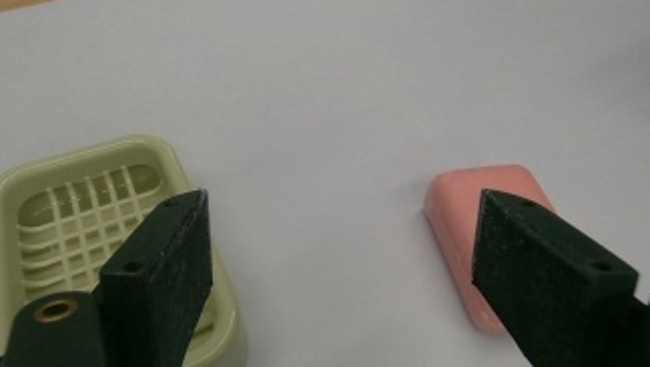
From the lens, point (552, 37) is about 36.0 cm away.
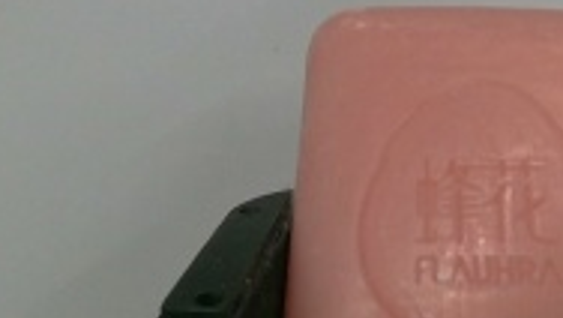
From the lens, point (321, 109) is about 8.3 cm away.
